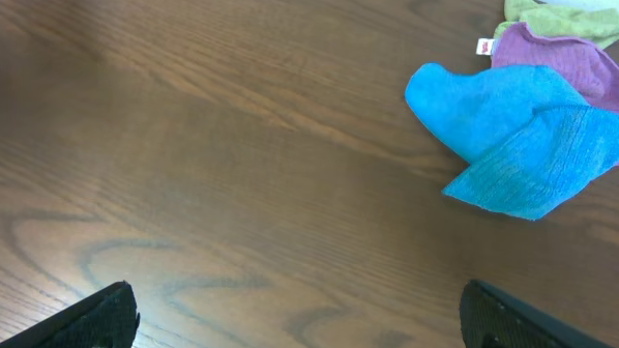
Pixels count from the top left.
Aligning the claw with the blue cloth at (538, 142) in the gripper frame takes 0.275 meters to the right and 0.042 meters down.
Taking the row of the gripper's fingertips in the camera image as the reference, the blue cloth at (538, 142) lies above it.
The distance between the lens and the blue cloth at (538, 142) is 0.375 meters.
